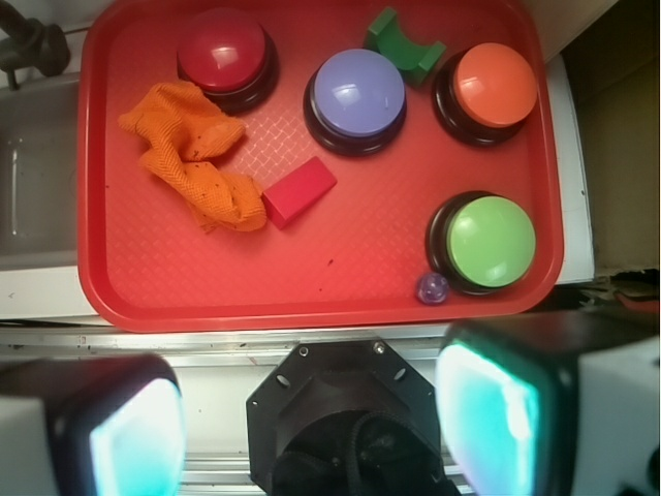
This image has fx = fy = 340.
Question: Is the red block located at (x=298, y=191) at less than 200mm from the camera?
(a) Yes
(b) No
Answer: b

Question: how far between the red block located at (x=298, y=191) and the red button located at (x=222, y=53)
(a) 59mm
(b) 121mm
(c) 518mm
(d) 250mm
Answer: b

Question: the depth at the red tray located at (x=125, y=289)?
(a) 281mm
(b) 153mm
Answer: a

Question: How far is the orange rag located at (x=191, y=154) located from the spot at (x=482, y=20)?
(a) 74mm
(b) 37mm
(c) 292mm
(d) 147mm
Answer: c

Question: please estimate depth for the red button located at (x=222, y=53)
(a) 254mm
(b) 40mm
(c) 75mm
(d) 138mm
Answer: a

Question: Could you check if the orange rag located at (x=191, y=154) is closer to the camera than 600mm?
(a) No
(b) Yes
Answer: b

